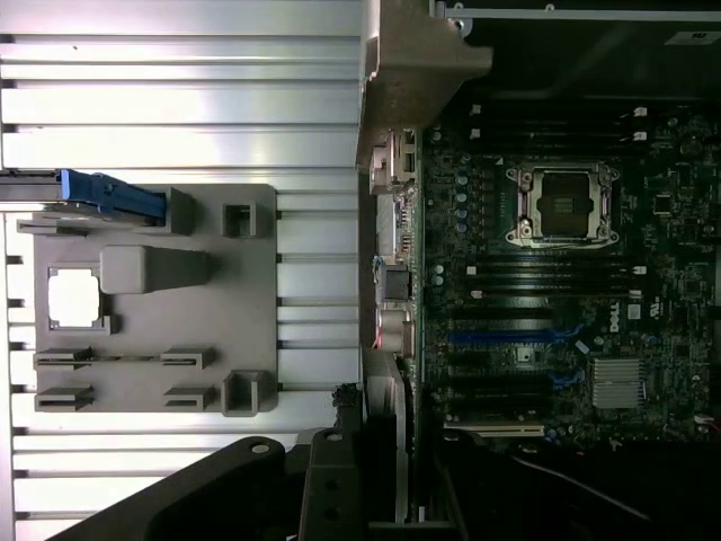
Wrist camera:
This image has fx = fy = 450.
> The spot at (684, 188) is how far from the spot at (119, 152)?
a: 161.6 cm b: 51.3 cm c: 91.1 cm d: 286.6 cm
b
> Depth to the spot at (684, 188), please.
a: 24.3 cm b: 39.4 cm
b
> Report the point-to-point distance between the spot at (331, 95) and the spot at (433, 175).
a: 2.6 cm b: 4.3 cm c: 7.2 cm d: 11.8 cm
d
